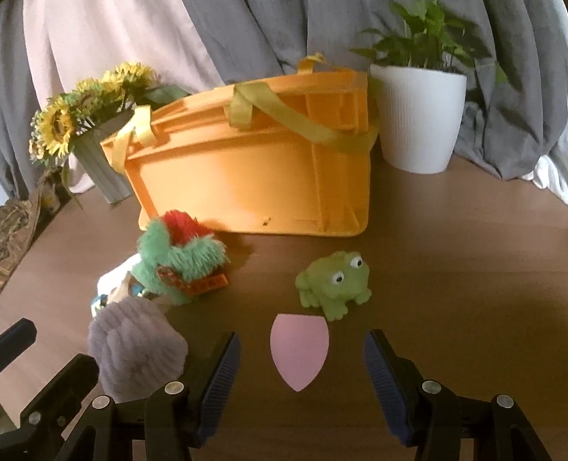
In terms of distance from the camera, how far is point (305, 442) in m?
0.121

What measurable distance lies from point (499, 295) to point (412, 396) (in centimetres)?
18.5

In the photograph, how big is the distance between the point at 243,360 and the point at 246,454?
0.229ft

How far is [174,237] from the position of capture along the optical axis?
0.203 m

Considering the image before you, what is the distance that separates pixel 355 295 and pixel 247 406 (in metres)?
0.104

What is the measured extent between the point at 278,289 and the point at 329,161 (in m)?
0.114

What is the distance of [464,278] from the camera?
0.630ft

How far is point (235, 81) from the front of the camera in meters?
0.515

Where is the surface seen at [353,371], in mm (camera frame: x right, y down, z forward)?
(45, 92, 153)

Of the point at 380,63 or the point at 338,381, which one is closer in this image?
the point at 338,381

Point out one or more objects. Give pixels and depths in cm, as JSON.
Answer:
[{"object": "white potted plant", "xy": [421, 110], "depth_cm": 27.8}, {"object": "green frog", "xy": [335, 285], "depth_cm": 16.7}, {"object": "pink teardrop sponge", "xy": [298, 350], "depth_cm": 14.4}]

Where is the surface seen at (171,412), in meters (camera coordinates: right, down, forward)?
(-0.034, 0.051, 0.059)

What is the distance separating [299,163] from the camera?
0.220m

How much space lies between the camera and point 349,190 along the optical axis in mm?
233

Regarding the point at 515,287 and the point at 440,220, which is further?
the point at 440,220

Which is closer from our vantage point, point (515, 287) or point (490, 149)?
point (515, 287)

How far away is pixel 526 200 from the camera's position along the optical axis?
266 mm

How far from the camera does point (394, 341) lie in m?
0.164
